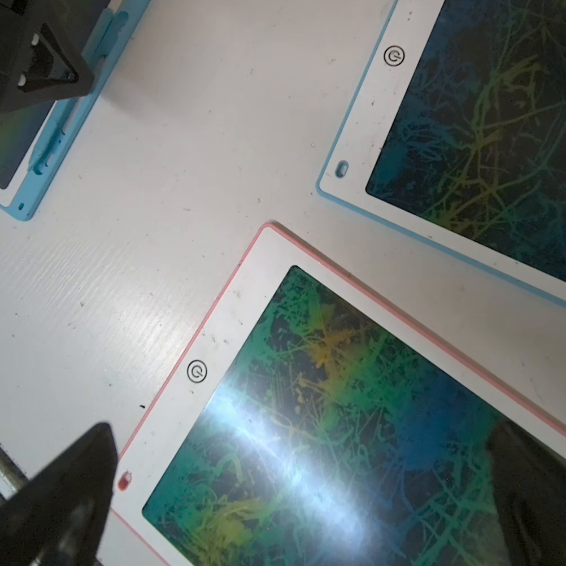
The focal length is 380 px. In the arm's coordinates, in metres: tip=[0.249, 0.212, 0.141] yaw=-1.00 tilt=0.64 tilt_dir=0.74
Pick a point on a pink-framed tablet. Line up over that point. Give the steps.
Pink-framed tablet: at (305, 457)
Spot straight below the gripper: (321, 366)
Gap right in the image ≈ -0.009 m
Gap up in the image ≈ -0.047 m
Image right, in the arm's axes = (cos(yaw), sin(yaw)) = (cos(-1.00), sin(-1.00)) = (0.540, -0.841)
Image up, in the arm's axes = (-sin(yaw), cos(yaw)) = (0.841, 0.540)
Move = gap right × image right + gap up × image up = -0.009 × (0.540, -0.841) + (-0.047) × (0.841, 0.540) = (-0.044, -0.018) m
New position = tip + move = (0.249, 0.212) + (-0.044, -0.018) = (0.205, 0.194) m
Length of the move = √((-0.044)² + (-0.018)²) = 0.048 m
Lined up already (within 0.02 m)? 0.048 ≥ 0.02, so no
